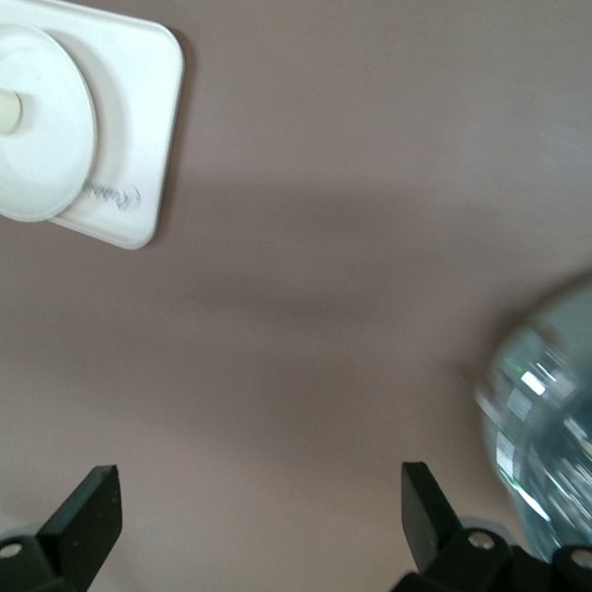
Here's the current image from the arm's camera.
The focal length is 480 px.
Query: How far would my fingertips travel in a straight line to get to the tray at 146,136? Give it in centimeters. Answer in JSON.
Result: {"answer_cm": 41.1}
